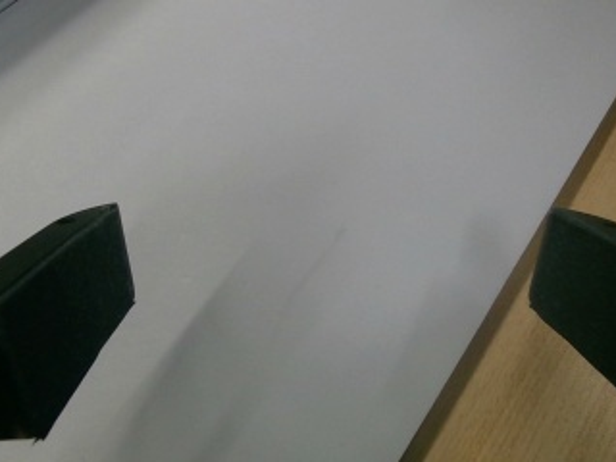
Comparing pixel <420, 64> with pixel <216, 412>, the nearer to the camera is pixel <216, 412>.
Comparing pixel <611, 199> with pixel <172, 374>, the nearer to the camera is pixel <172, 374>.
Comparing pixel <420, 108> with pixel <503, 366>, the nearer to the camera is pixel <503, 366>.
